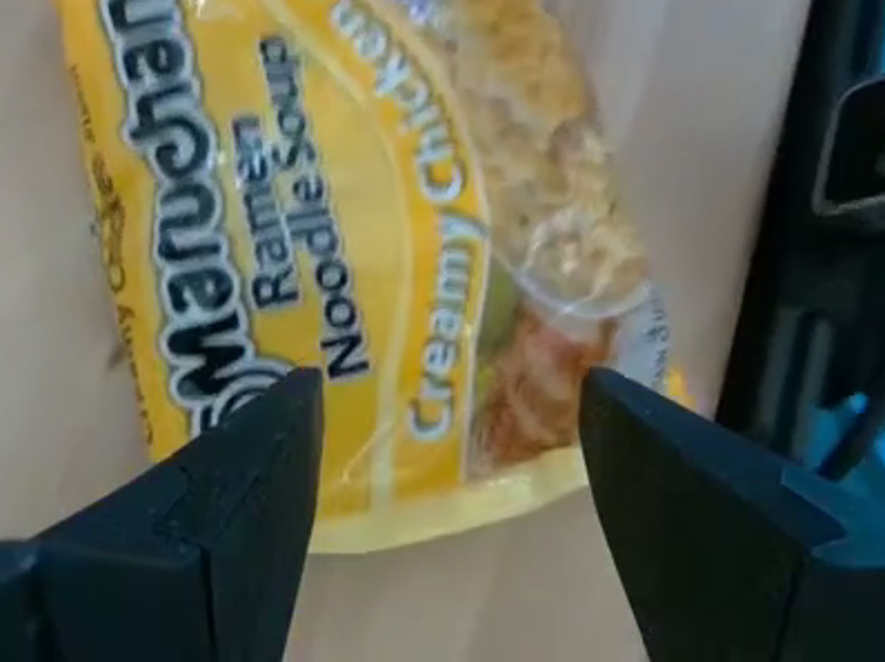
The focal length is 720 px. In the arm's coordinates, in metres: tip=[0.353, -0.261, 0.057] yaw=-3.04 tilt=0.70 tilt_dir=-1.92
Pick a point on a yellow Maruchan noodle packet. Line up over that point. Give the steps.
Yellow Maruchan noodle packet: pixel (347, 154)
Spot straight below the gripper: (375, 410)
Error right in the image ≈ -0.008 m
Error up in the image ≈ 0.049 m
Image right, in the arm's axes = (cos(yaw), sin(yaw)) = (cos(-3.04), sin(-3.04)) = (-0.995, -0.101)
Image up, in the arm's axes = (-sin(yaw), cos(yaw)) = (0.101, -0.995)
Move = error right × image right + error up × image up = -0.008 × (-0.995, -0.101) + 0.049 × (0.101, -0.995) = (0.013, -0.048) m
Goal = tip + move = (0.353, -0.261) + (0.013, -0.048) = (0.366, -0.309) m
Length of the move = √(0.013² + (-0.048)²) = 0.050 m
Lined up before the move (within 0.02 m)? 0.050 ≥ 0.02, so no
